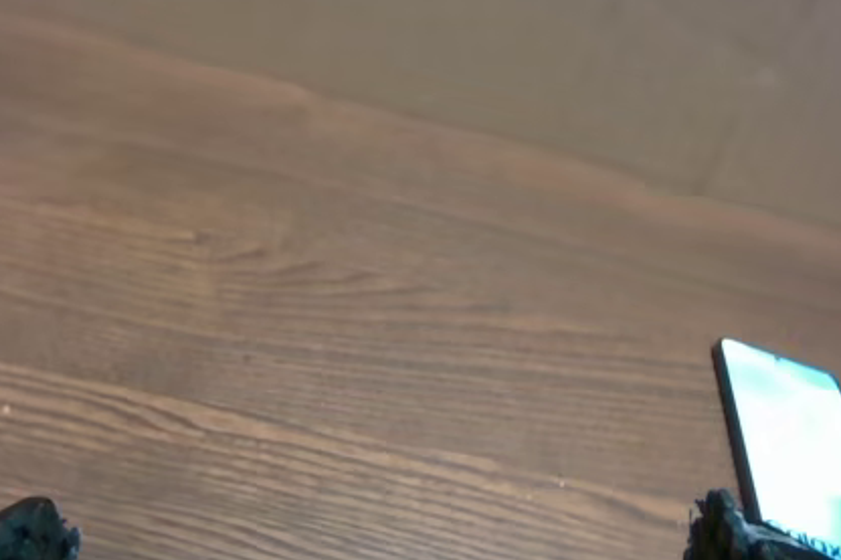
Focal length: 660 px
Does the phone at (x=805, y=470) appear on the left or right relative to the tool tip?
The phone at (x=805, y=470)? right.
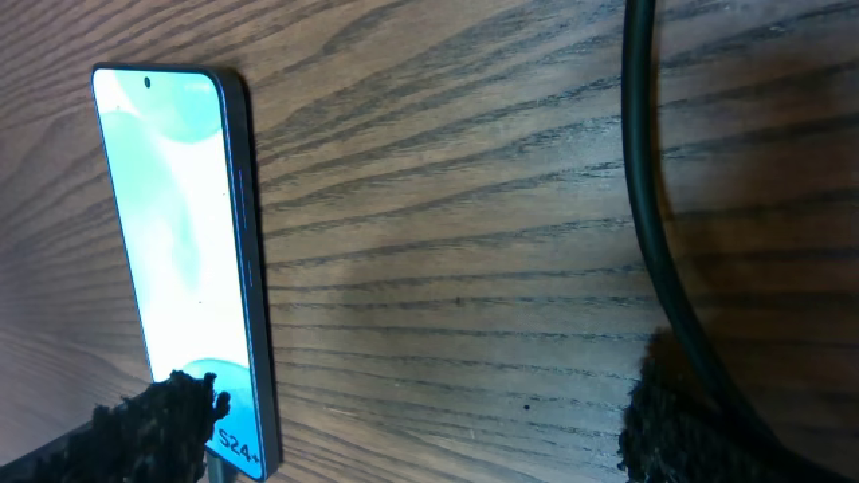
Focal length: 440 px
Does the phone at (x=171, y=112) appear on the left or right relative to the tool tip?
The phone at (x=171, y=112)? left.
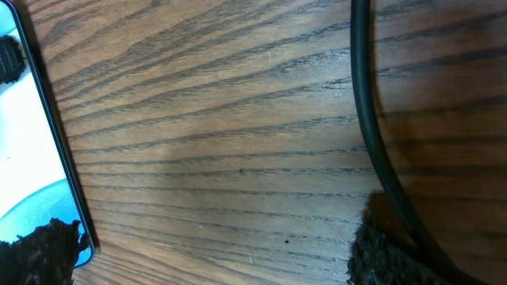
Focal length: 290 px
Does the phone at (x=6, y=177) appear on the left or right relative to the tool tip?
The phone at (x=6, y=177)? left.
